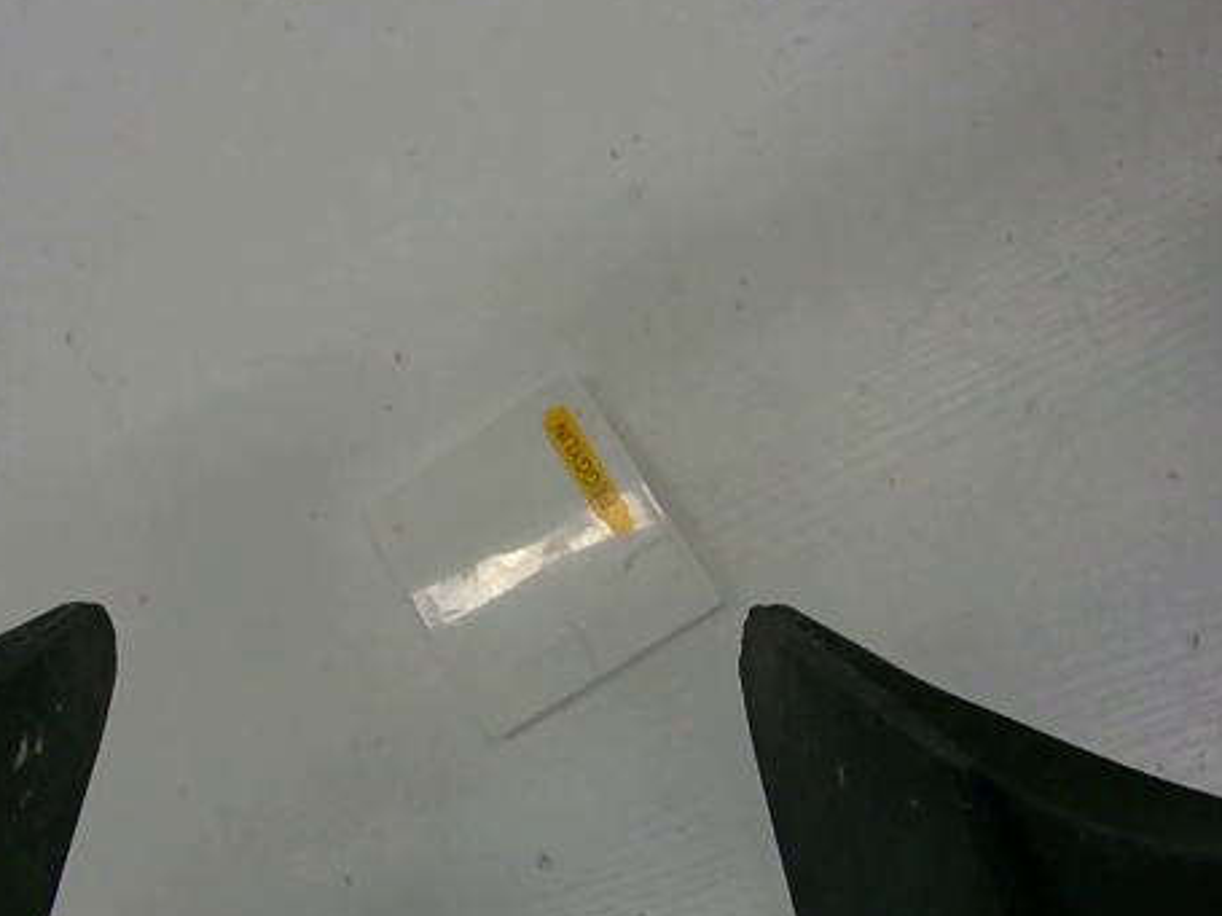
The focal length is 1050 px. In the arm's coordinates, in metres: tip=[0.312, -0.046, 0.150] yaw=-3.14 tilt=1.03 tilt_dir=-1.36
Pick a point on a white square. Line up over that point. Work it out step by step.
White square: pixel (543, 565)
Where the gripper would land: (622, 629)
Error right in the image ~ -0.022 m
Error up in the image ~ 0.018 m
Image right, in the arm's axes = (cos(yaw), sin(yaw)) = (cos(-3.14), sin(-3.14)) = (-1.000, -0.002)
Image up, in the arm's axes = (-sin(yaw), cos(yaw)) = (0.002, -1.000)
Move = error right * image right + error up * image up = -0.022 * (-1.000, -0.002) + 0.018 * (0.002, -1.000) = (0.022, -0.018) m
New position = tip + move = (0.312, -0.046) + (0.022, -0.018) = (0.334, -0.064) m
Length of the move = sqrt(0.022**2 + (-0.018)**2) = 0.028 m
Lined up before the move (within 0.02 m)? 0.028 >= 0.02, so no
